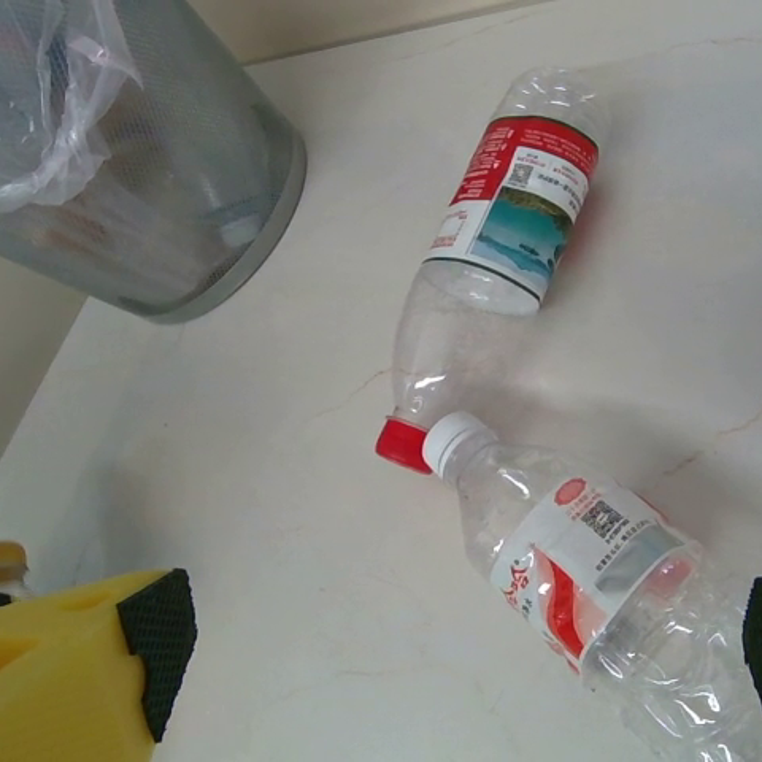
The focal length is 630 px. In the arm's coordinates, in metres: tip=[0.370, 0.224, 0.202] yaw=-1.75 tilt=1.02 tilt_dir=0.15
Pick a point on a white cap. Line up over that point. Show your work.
White cap: pixel (457, 427)
Spot straight below the gripper: (672, 656)
Error right in the picture ~ -0.082 m
Error up in the picture ~ 0.098 m
Picture right, in the arm's axes = (cos(yaw), sin(yaw)) = (cos(-1.75), sin(-1.75)) = (-0.178, -0.984)
Picture up, in the arm's axes = (-sin(yaw), cos(yaw)) = (0.984, -0.178)
Move = error right * picture right + error up * picture up = -0.082 * (-0.178, -0.984) + 0.098 * (0.984, -0.178) = (0.111, 0.063) m
Goal = tip + move = (0.370, 0.224) + (0.111, 0.063) = (0.481, 0.287) m
Distance to move = sqrt(0.111**2 + 0.063**2) = 0.128 m
Lined up before the move (within 0.02 m)? 0.128 >= 0.02, so no
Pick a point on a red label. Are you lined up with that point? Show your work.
Red label: pixel (511, 134)
Spot straight below the gripper: (672, 656)
Error right in the picture ~ -0.041 m
Error up in the picture ~ 0.250 m
Picture right, in the arm's axes = (cos(yaw), sin(yaw)) = (cos(-1.75), sin(-1.75)) = (-0.178, -0.984)
Picture up, in the arm's axes = (-sin(yaw), cos(yaw)) = (0.984, -0.178)
Move = error right * picture right + error up * picture up = -0.041 * (-0.178, -0.984) + 0.250 * (0.984, -0.178) = (0.253, -0.004) m
Goal = tip + move = (0.370, 0.224) + (0.253, -0.004) = (0.623, 0.220) m
Distance to move = sqrt(0.253**2 + (-0.004)**2) = 0.253 m
Lined up (within 0.02 m)? 0.253 >= 0.02, so no
